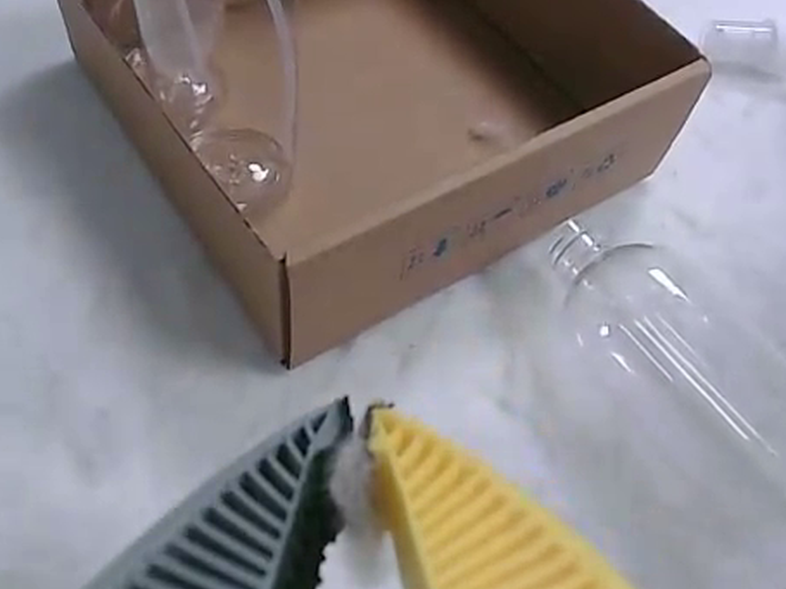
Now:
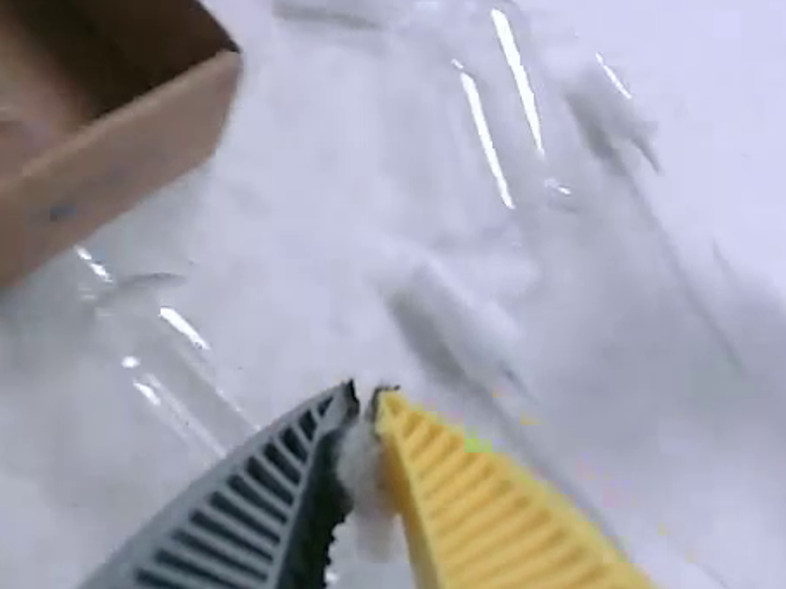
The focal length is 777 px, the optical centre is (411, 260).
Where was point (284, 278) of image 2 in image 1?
[726, 283]
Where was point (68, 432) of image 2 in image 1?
[549, 386]
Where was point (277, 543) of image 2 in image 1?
on the gripper
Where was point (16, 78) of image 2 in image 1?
[486, 105]
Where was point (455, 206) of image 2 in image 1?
out of view
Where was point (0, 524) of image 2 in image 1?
[502, 452]
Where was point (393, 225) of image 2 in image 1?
out of view
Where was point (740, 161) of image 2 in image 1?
out of view
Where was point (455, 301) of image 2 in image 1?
out of view
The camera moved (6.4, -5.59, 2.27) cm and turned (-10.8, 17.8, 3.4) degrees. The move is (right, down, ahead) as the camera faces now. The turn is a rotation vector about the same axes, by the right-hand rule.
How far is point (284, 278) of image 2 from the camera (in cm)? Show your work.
In image 1: (726, 283)
Lens distortion: small
With the camera's turn undone = (726, 283) rotated by (10.8, -17.8, -3.4) degrees = (467, 127)
Disparity in x = 467 - 284 = 183 px
Pixels from centre = 467 - 411 = 56 px
Depth = (focal length * move right - pixels from centre * move ahead) / disparity = (777 * 6.4 - 56 * 2.27) / 183 = (4972.8 - 127.12) / 183 = 4845.68 / 183 = 26.5 cm
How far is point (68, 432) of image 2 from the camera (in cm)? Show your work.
In image 1: (549, 386)
Lens distortion: small
With the camera's turn undone = (549, 386) rotated by (10.8, -17.8, -3.4) degrees = (308, 236)
Disparity in x = 308 - 68 = 240 px
Pixels from centre = 308 - 411 = -103 px
Depth = (focal length * move right - pixels from centre * move ahead) / disparity = (777 * 6.4 - (-103) * 2.27) / 240 = (4972.8 - (-233.81)) / 240 = 5206.61 / 240 = 21.7 cm
